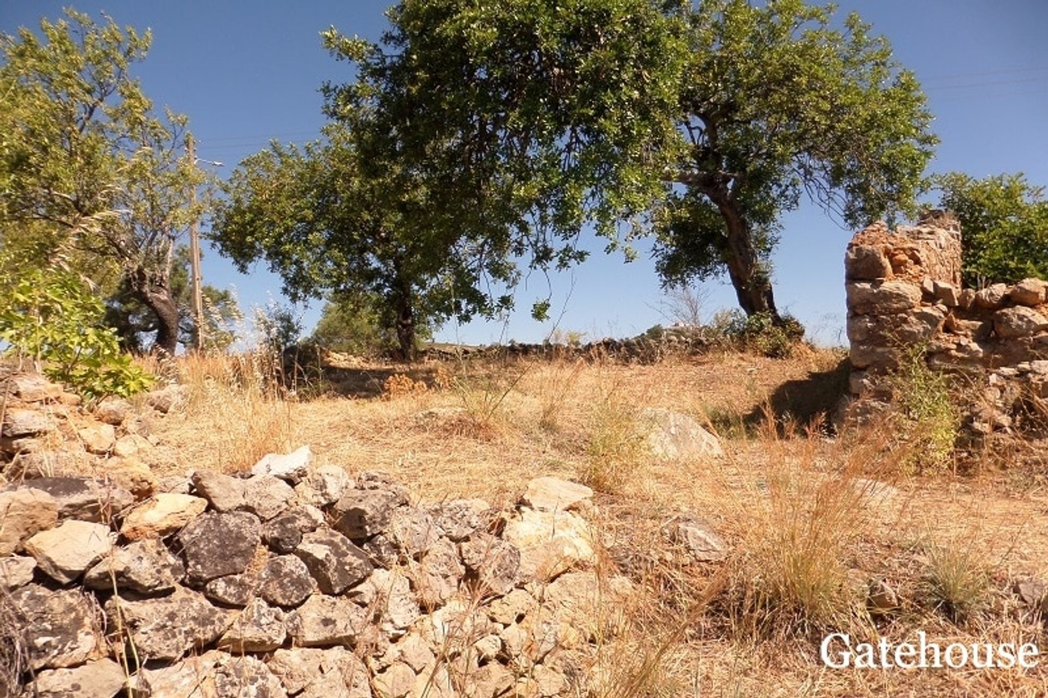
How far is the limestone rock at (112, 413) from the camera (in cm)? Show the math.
Edge pixels: (97, 404), (128, 415)
Real span ≈ 20.0 cm
Apparent span = √((128 − 97)² + (415 − 404)²) = 33 px
Focal length ≈ 640 px
Depth = focal length × real span ÷ apparent span = 640 × 20.0 ÷ 33 = 387.9 cm
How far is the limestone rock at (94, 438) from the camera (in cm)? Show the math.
Edge pixels: (79, 437), (115, 437)
Real span ≈ 19.7 cm
Apparent span = 115 − 79 = 36 px
Depth = focal length × real span ÷ apparent span = 640 × 19.7 ÷ 36 = 350.2 cm
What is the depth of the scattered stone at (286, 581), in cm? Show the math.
Edge pixels: (257, 585), (316, 585)
Real span ≈ 23.1 cm
Apparent span = 316 − 257 = 59 px
Depth = focal length × real span ÷ apparent span = 640 × 23.1 ÷ 59 = 250.6 cm
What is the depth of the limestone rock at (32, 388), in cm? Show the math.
Edge pixels: (7, 389), (63, 389)
Real span ≈ 31.2 cm
Apparent span = 63 − 7 = 56 px
Depth = focal length × real span ÷ apparent span = 640 × 31.2 ÷ 56 = 356.6 cm
